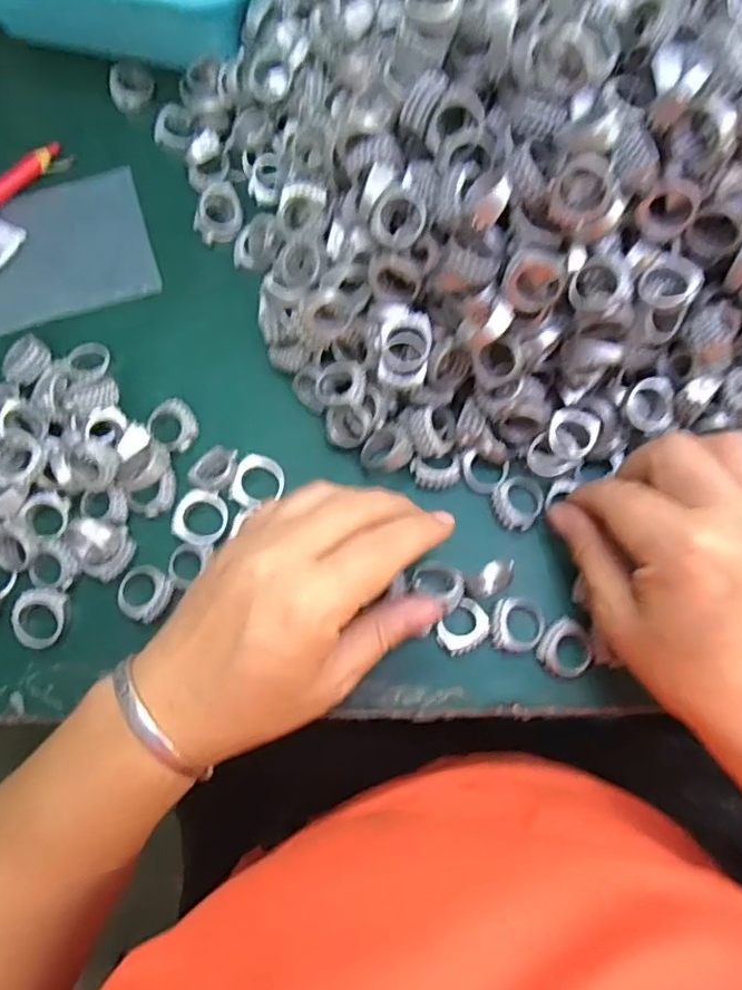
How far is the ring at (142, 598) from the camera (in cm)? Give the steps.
Endpoints: (147, 565), (146, 625)
True span ≈ 2.8 cm
Span in pixels = √((147 − 146)² + (625 − 565)²) = 60 px
Focal length ≈ 630 px
Depth = focal length × true span ÷ span in pixels = 630 × 2.8 ÷ 60 = 29.4 cm
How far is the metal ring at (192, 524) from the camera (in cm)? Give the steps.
Endpoints: (171, 517), (228, 517)
True span ≈ 2.7 cm
Span in pixels = 228 − 171 = 57 px
Depth = focal length × true span ÷ span in pixels = 630 × 2.7 ÷ 57 = 29.8 cm
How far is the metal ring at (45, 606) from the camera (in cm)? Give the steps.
Endpoints: (38, 587), (38, 650)
True span ≈ 2.9 cm
Span in pixels = 650 − 587 = 63 px
Depth = focal length × true span ÷ span in pixels = 630 × 2.9 ÷ 63 = 29.0 cm
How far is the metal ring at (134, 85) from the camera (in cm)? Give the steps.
Endpoints: (131, 62), (131, 115)
True span ≈ 3.0 cm
Span in pixels = 115 − 62 = 53 px
Depth = focal length × true span ÷ span in pixels = 630 × 3.0 ÷ 53 = 35.7 cm
